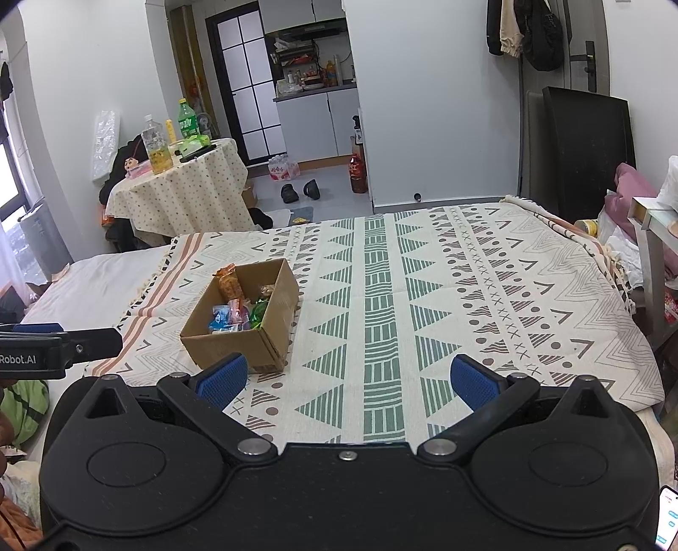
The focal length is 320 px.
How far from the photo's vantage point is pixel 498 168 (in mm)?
1646

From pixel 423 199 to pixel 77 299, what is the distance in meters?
1.83

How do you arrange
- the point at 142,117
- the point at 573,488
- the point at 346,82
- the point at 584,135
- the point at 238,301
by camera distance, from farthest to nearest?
1. the point at 346,82
2. the point at 142,117
3. the point at 584,135
4. the point at 238,301
5. the point at 573,488

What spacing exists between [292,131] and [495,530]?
3.08 meters

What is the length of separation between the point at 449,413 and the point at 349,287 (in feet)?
1.12

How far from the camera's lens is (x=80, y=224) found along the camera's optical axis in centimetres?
131.2

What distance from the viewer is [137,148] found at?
1.19 m

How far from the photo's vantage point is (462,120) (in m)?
1.51

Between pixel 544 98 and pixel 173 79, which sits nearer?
pixel 544 98

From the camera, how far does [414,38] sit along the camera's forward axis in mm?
1253

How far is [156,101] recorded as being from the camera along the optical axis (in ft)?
4.66

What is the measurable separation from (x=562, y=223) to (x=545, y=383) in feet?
1.54

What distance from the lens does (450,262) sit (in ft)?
2.14

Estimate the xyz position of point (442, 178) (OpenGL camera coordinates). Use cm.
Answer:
(55.5, 58.5, -173.8)

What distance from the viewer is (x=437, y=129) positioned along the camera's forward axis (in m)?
1.57

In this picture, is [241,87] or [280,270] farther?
[241,87]

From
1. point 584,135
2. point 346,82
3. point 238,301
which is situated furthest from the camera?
point 346,82

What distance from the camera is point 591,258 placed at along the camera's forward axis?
19.72 inches

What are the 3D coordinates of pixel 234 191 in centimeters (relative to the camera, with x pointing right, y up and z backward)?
(-44.3, 33.9, -114.8)

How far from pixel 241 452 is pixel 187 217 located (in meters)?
1.18

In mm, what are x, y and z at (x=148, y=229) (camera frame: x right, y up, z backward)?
(-732, 179, -982)

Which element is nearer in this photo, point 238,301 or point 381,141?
point 238,301

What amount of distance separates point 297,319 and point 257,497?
546 mm
